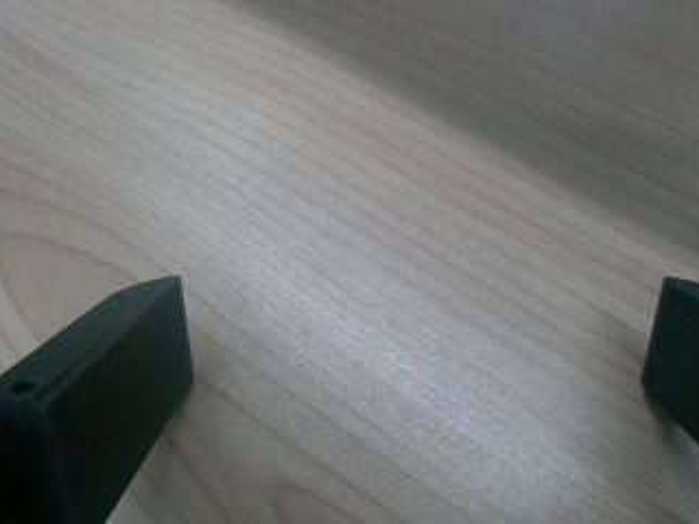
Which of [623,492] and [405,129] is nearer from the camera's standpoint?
[623,492]

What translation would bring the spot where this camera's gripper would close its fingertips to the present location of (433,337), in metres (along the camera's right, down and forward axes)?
(0.009, 0.015, 0.021)

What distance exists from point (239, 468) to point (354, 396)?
3.9cm

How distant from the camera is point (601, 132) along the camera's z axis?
16.3cm

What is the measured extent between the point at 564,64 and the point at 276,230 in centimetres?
12.8

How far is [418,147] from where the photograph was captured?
0.162m

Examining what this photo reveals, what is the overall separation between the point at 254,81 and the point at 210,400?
12.1 cm

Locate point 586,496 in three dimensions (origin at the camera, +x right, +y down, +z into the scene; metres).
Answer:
(0.046, 0.046, 0.090)

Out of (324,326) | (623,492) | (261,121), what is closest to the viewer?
(623,492)

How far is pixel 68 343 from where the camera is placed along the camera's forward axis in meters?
0.069

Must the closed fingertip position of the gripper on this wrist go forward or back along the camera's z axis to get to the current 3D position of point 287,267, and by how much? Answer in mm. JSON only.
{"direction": "forward", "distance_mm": 30}

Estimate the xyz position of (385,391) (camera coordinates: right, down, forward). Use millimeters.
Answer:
(10, 35, 126)

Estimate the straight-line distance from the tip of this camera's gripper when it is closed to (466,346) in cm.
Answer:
3.2

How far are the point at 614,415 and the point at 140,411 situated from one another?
0.307 ft

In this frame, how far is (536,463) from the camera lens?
10.9 cm

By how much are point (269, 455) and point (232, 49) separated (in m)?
0.154

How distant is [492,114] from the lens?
0.168 meters

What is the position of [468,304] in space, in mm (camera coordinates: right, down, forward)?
(35, 12, 137)

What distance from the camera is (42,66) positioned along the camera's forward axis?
0.602 feet

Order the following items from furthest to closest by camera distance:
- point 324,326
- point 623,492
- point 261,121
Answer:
point 261,121 > point 324,326 > point 623,492

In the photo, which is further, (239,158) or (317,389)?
(239,158)

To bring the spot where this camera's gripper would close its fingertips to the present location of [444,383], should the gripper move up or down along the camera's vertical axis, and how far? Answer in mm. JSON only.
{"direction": "down", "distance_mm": 26}

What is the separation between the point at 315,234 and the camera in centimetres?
14.8

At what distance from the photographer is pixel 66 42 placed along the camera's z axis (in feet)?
0.621

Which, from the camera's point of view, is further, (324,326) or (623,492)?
(324,326)

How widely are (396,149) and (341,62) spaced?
0.153 ft

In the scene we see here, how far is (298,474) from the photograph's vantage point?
0.310 ft
